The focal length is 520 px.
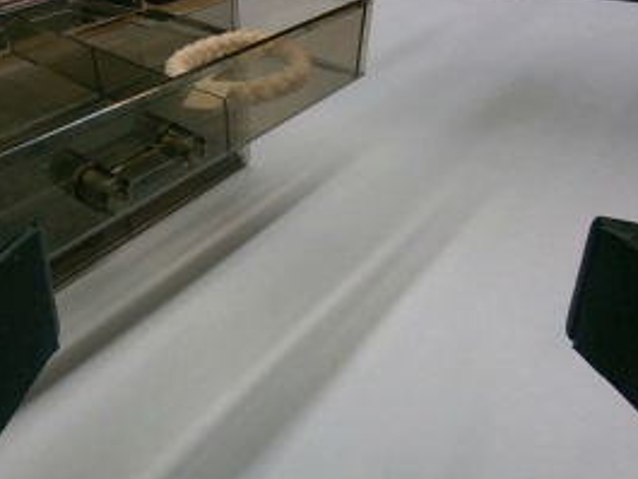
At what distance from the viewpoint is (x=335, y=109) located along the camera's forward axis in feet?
1.142

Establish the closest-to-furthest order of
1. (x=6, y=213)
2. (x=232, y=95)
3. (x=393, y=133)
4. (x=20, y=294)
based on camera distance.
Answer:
(x=20, y=294) < (x=6, y=213) < (x=232, y=95) < (x=393, y=133)

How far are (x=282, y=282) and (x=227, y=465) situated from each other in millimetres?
81

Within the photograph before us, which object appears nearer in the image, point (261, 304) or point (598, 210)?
point (261, 304)

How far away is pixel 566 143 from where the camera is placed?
1.031 ft

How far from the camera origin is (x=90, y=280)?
214 mm

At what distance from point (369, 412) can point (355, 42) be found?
0.133 m

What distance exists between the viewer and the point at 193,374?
0.584ft

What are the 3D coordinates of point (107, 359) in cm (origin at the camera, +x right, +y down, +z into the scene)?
(-7.6, 4.3, 18.1)

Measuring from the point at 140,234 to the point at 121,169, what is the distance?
122 millimetres

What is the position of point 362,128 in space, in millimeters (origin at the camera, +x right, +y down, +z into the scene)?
(26, -68, 326)

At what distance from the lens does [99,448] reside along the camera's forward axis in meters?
0.154

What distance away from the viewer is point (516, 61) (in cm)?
41.4

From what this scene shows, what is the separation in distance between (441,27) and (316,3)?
0.308 m

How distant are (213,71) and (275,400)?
10.5 cm

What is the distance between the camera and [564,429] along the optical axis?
168 millimetres

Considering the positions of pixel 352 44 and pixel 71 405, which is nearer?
pixel 71 405

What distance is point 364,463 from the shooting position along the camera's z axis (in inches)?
6.12

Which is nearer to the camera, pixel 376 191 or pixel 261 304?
pixel 261 304

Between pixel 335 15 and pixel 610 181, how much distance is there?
0.601 feet

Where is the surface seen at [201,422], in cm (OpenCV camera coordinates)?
(-3.8, 5.9, 16.4)

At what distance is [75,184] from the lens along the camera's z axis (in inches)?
4.71

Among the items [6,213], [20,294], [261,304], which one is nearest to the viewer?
[20,294]
